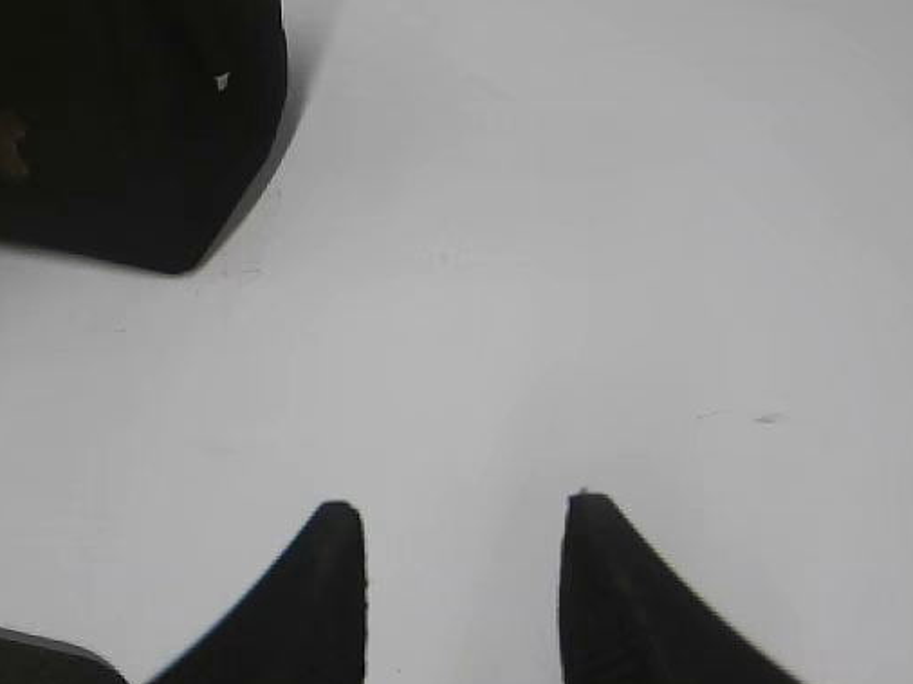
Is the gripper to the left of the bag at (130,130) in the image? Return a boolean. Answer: false
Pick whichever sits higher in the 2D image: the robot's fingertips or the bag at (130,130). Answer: the bag at (130,130)
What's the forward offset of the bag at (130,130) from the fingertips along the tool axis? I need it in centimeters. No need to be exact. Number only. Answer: 28
